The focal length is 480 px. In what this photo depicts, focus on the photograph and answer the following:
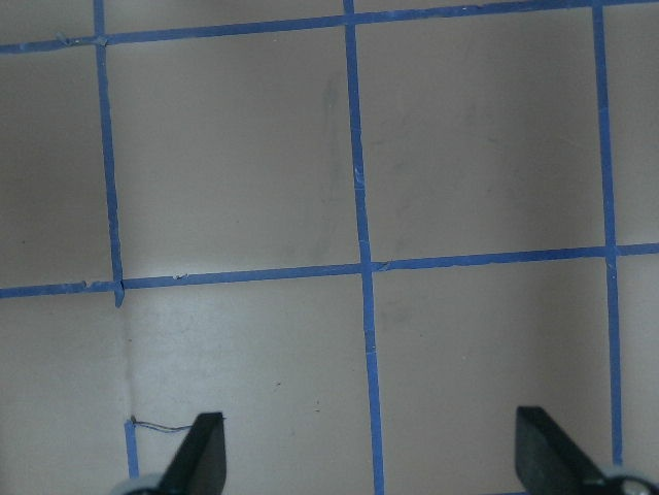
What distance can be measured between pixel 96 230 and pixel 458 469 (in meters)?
0.43

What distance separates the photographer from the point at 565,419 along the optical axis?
47.0 cm

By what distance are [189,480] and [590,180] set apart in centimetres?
46.2

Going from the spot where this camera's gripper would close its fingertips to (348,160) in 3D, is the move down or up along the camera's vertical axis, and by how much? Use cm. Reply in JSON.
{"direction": "up", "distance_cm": 14.1}

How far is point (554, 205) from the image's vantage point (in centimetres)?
46.1

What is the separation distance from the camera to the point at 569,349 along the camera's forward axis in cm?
46.7

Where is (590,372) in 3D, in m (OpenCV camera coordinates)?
(0.251, 0.127, 0.468)

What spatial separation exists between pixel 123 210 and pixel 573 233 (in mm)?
440

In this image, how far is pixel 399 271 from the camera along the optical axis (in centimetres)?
46.7

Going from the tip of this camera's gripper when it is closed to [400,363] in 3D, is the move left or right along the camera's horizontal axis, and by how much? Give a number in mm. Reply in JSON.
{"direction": "right", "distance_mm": 53}

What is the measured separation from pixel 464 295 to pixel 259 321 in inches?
8.00

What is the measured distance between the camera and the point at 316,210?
1.526ft

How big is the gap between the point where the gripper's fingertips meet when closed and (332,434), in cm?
34.2

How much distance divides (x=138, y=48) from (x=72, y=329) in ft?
0.93

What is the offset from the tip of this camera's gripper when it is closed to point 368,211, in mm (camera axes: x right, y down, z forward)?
(21, -92, 305)

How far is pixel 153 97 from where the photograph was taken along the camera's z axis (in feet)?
1.52

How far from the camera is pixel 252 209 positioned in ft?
1.53

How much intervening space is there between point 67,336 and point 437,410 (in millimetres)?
376

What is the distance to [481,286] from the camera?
46.6 cm

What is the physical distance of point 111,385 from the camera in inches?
18.79

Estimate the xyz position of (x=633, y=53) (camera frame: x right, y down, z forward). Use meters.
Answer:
(0.285, -0.183, 0.452)

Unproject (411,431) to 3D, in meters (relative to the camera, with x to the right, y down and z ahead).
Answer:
(0.075, 0.186, 0.474)
